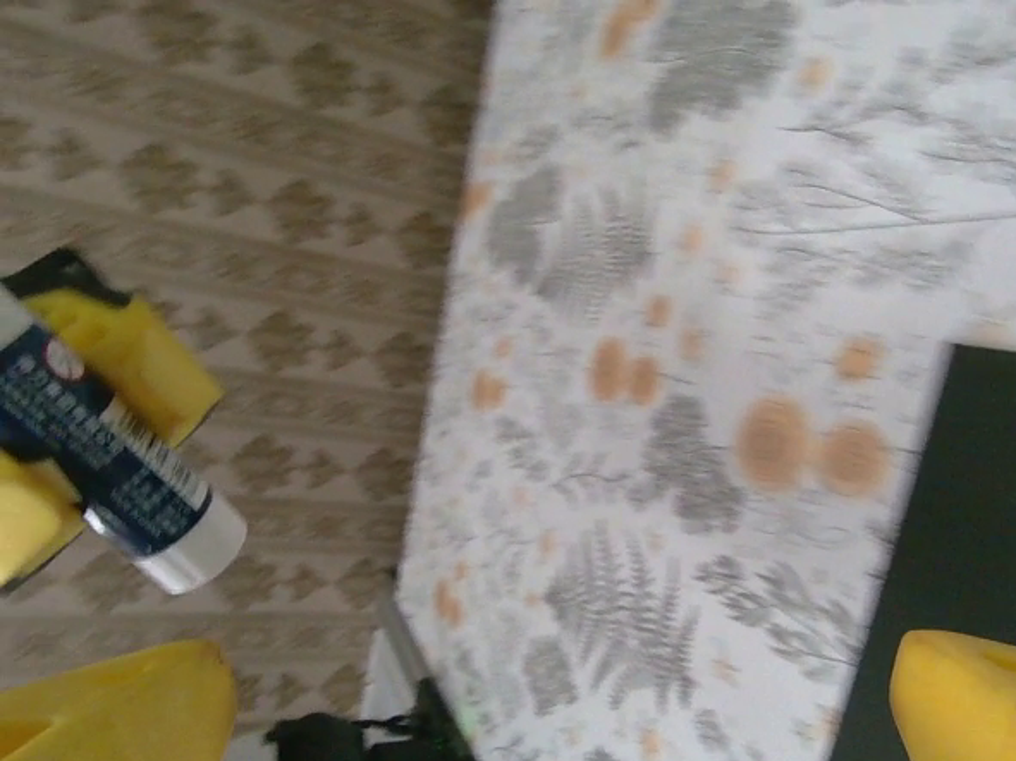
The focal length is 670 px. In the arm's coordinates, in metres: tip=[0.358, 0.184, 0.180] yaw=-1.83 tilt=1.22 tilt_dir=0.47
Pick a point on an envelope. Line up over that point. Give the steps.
Envelope: pixel (1006, 550)
Going straight down, the gripper lands: right of the image
Gap right in the image ≈ -0.026 m
Gap up in the image ≈ 0.026 m
Image right, in the arm's axes = (cos(yaw), sin(yaw)) = (cos(-1.83), sin(-1.83)) = (-0.256, -0.967)
Image up, in the arm's axes = (-sin(yaw), cos(yaw)) = (0.967, -0.256)
Move = gap right · image right + gap up · image up = -0.026 · (-0.256, -0.967) + 0.026 · (0.967, -0.256) = (0.032, 0.018) m
Goal = tip + move = (0.358, 0.184) + (0.032, 0.018) = (0.390, 0.202) m
Distance to move = √(0.032² + 0.018²) = 0.037 m
Lined up already (within 0.02 m)? 0.037 ≥ 0.02, so no
